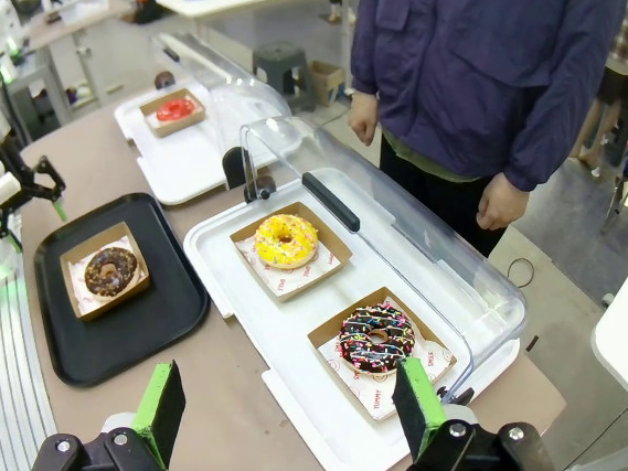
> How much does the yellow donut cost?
Can't tell from the photo.
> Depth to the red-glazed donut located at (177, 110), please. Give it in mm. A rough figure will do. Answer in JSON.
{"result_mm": 863}
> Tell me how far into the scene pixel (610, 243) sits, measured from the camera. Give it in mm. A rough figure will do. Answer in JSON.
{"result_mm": 1674}
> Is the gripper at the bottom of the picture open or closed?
The gripper is open.
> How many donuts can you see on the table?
There are four donuts.
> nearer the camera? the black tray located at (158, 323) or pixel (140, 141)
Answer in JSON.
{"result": "black tray located at (158, 323)"}
